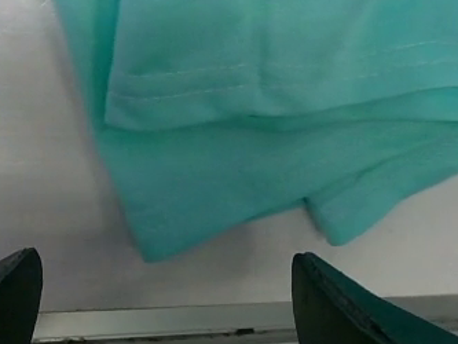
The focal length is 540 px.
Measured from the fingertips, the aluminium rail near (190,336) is 6.4 cm away.
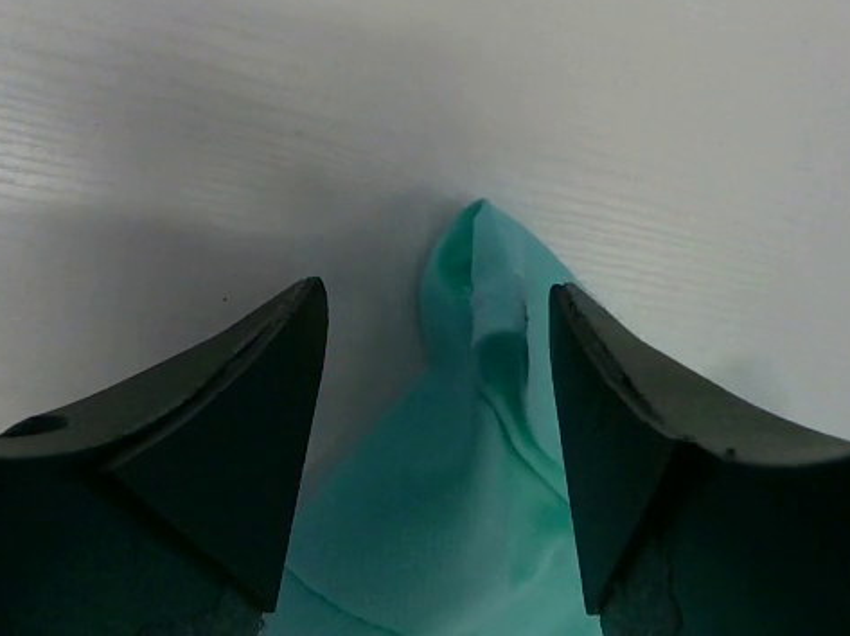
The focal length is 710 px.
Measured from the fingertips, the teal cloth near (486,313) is 1.7 cm away.
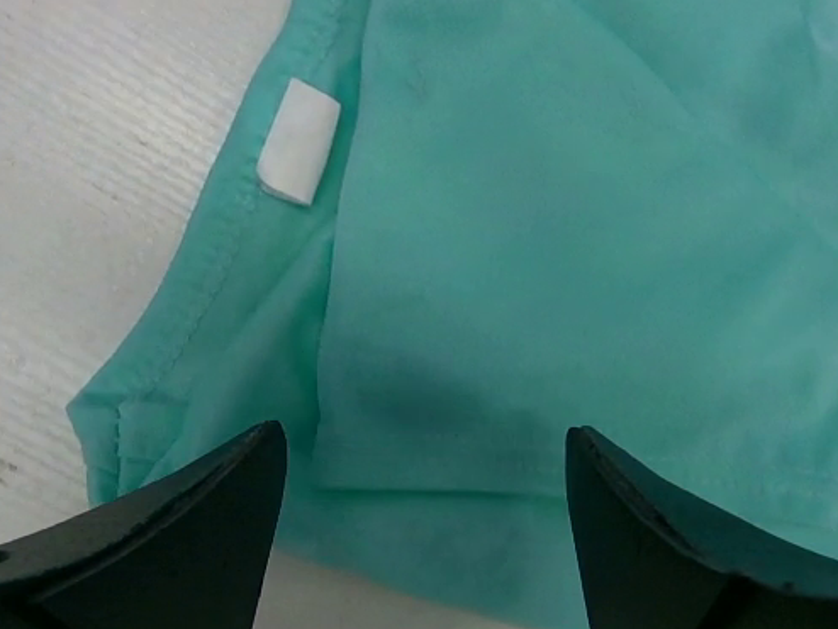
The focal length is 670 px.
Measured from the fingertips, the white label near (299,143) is 8.2 cm away.
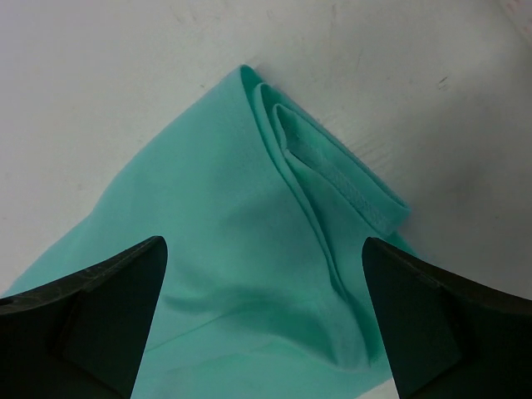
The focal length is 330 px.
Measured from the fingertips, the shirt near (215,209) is 6.1 cm away.
